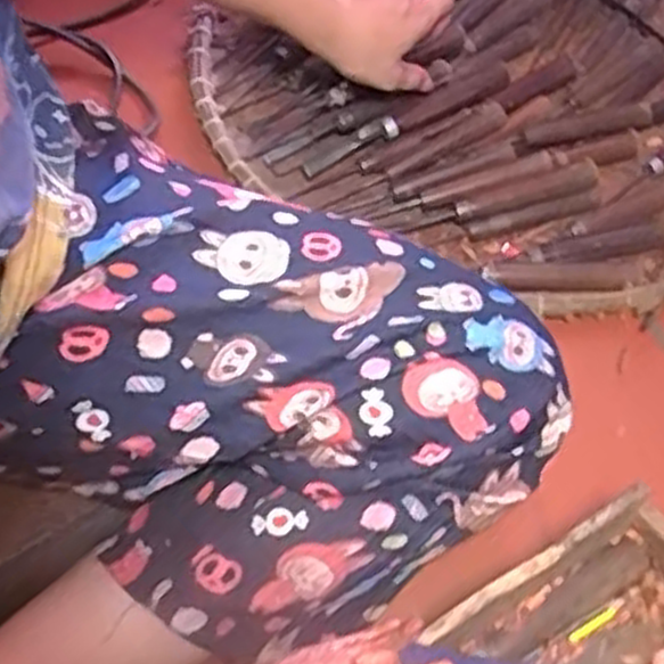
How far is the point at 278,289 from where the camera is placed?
454 millimetres

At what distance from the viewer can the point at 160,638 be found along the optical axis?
0.492 m

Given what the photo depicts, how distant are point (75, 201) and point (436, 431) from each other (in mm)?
218

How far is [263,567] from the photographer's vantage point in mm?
480

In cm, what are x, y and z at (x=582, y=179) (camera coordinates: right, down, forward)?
(18.4, -11.2, 64.8)

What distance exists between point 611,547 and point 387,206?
0.980ft

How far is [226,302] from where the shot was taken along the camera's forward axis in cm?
46.1

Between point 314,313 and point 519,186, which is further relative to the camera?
point 519,186

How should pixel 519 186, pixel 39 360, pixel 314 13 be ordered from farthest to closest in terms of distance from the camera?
pixel 519 186
pixel 314 13
pixel 39 360

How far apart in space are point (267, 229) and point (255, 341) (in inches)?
2.50

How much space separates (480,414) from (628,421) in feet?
0.609

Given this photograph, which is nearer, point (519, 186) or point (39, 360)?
point (39, 360)

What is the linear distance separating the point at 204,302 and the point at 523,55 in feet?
1.487

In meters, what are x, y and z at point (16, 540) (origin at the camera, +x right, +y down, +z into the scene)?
(-0.165, 0.109, 0.505)

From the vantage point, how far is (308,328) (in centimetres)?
46.1

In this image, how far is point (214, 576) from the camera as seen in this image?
48.2 centimetres

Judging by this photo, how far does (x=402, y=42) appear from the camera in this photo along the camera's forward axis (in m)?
0.630

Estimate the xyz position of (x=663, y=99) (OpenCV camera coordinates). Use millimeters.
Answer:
(276, -193, 725)

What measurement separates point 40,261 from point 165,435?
0.102m

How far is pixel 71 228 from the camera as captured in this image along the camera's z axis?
464mm

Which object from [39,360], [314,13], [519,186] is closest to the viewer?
[39,360]

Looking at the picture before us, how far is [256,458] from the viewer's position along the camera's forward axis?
482 millimetres
